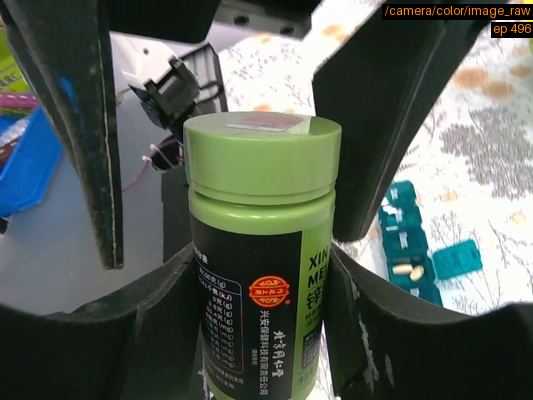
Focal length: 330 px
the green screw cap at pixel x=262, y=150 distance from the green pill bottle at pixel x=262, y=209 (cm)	1.7
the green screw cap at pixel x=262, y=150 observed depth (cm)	8.2
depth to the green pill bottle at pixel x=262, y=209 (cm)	9.0
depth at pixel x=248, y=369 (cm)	11.3
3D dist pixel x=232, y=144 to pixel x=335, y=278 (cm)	5.8
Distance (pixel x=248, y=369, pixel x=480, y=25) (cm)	13.0
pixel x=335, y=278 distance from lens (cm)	11.1
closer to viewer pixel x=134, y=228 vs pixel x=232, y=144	pixel x=232, y=144
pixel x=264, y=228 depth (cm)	9.0
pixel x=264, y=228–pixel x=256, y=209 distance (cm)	0.6
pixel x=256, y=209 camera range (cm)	9.0
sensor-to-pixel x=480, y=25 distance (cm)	9.4
